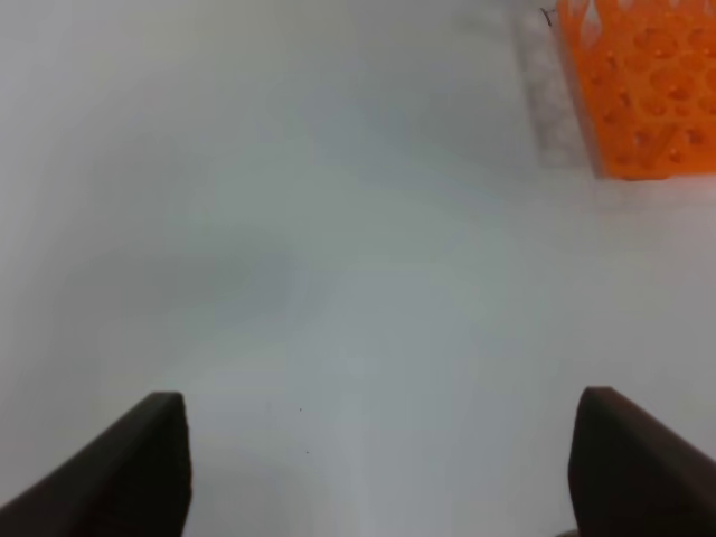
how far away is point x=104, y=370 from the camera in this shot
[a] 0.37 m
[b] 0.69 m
a
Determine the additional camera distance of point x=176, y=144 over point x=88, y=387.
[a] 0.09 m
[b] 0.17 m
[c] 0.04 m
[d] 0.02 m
a
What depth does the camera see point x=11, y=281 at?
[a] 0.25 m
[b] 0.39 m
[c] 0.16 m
b
